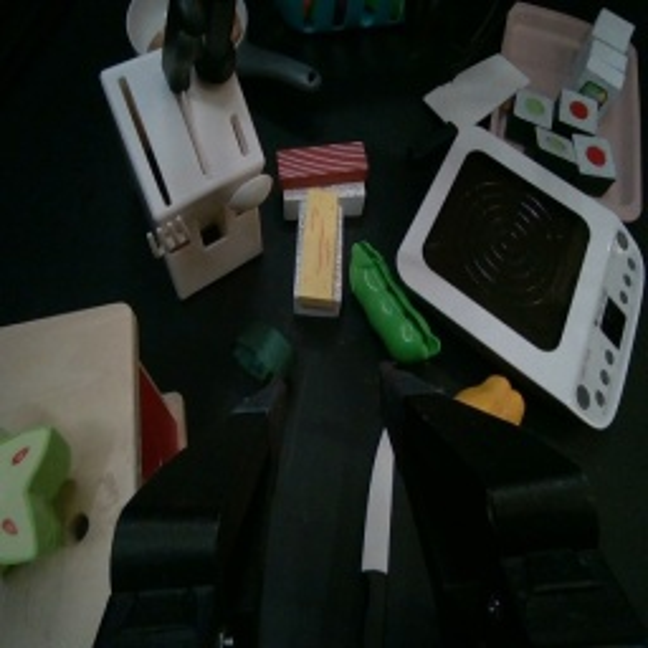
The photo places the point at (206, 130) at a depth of 226 millimeters.
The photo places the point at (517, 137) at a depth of 397 millimeters.
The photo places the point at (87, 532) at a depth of 152 millimeters.
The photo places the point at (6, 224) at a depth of 328 millimeters.
